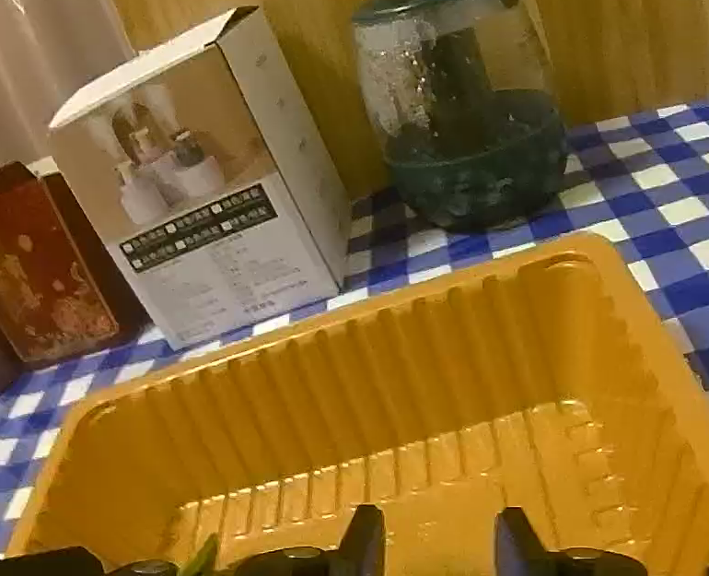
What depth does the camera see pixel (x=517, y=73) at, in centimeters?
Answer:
Estimated at 40.0 cm.
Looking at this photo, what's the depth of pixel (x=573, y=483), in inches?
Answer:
Somewhere near 10.0 in.
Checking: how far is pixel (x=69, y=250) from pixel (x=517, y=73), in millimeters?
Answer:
Straight line: 332 mm.
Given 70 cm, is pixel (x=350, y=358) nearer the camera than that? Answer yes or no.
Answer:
Yes.
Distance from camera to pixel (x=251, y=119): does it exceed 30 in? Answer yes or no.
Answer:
No.
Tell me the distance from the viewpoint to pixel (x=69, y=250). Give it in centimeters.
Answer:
Around 47.6 cm.
